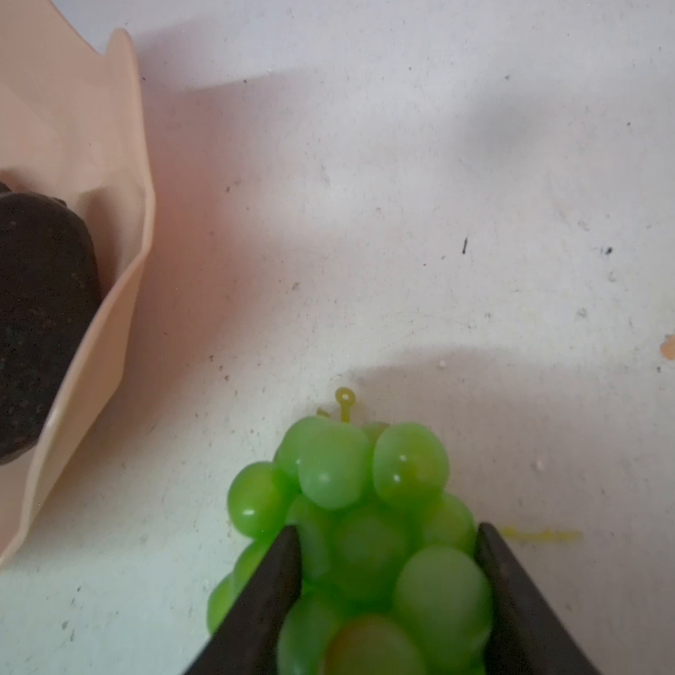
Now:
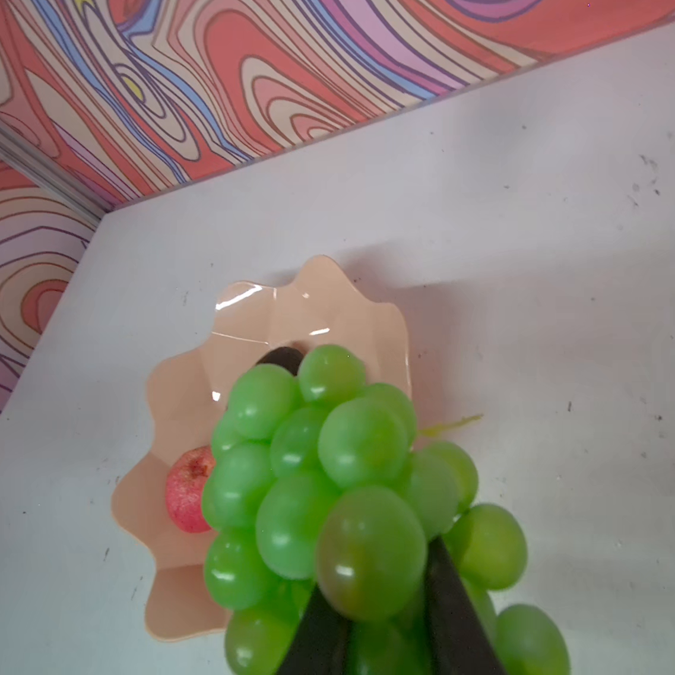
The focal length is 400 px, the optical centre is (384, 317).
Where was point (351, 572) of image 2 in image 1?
moved
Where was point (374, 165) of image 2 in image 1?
out of view
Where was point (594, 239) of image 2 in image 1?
out of view
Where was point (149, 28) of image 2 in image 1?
out of view
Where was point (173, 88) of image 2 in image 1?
out of view
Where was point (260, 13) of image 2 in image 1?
out of view
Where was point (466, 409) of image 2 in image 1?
[297, 266]
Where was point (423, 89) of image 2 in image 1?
out of view
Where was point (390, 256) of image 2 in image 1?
[195, 42]
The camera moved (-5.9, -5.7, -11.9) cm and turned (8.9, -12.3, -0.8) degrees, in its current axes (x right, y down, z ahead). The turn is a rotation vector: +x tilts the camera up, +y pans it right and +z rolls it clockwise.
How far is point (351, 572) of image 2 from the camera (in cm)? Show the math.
Same point in image 1: it moved, so can't triangulate
Depth ≈ 6.7 cm
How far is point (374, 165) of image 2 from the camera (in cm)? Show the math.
Same point in image 1: out of view, so can't triangulate
Depth ≈ 46.6 cm
